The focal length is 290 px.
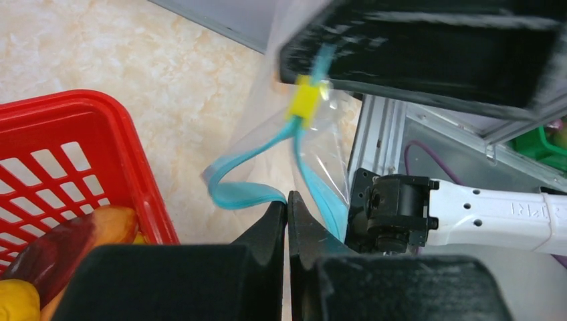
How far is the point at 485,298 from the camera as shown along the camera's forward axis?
0.030m

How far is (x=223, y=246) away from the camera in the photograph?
1.36 inches

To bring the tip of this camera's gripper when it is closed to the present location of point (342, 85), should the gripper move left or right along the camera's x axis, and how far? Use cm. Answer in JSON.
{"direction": "right", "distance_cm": 1.9}

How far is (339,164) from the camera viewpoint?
1.595ft

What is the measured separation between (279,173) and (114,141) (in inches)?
11.90

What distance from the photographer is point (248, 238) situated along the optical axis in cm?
8.7

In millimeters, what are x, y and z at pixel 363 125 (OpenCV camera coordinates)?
(141, -66, 541)

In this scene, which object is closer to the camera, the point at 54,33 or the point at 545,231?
the point at 545,231

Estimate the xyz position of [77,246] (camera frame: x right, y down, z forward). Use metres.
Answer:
(-0.183, 0.075, 0.248)

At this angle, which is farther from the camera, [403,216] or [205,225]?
[205,225]

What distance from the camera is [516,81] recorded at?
3.02 inches

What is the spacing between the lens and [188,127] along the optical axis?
43.9cm

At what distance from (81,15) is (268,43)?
1.005 ft

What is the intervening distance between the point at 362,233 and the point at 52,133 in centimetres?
35.0

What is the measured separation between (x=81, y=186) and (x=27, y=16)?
378 mm

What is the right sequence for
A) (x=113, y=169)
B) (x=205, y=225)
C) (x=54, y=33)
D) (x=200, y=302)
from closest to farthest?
(x=200, y=302)
(x=113, y=169)
(x=205, y=225)
(x=54, y=33)

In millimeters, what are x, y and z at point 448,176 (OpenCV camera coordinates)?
(311, 30, 558)

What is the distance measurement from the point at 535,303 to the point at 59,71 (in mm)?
859

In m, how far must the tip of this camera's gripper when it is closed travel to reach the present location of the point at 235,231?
0.275

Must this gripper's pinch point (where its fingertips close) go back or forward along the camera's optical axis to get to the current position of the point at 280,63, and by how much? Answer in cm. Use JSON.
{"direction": "back", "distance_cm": 4.8}

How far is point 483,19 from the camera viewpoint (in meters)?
0.076

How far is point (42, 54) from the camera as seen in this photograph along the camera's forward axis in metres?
0.414

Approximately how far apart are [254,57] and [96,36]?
0.828 feet

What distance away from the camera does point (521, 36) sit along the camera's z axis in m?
0.074

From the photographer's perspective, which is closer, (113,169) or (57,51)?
(113,169)

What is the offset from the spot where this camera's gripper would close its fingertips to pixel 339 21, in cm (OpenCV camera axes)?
(1.6, -6.3, -5.9)

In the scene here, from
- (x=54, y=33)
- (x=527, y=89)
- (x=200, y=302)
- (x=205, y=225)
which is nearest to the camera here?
(x=200, y=302)
